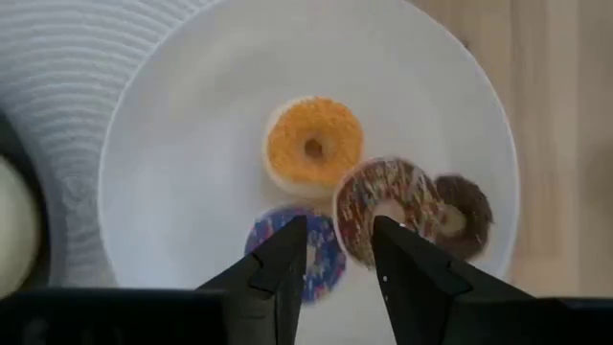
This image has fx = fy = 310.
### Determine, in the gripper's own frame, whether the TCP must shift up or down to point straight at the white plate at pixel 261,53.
up

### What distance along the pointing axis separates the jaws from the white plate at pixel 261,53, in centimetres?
about 6.7 cm

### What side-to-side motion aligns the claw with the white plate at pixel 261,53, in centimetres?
3.4 cm to the left

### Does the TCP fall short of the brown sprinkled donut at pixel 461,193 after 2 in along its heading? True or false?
false

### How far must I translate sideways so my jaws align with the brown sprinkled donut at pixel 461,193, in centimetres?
6.3 cm to the right

